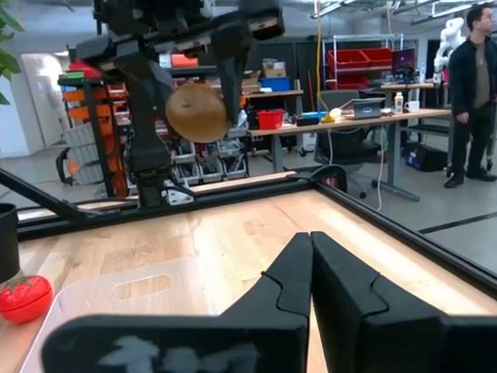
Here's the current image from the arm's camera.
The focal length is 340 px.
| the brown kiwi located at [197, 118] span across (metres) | 0.05 |
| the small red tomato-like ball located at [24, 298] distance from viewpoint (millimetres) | 381 |
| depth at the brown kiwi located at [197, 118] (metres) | 0.29 |
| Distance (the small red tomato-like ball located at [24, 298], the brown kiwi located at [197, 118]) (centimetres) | 30 |
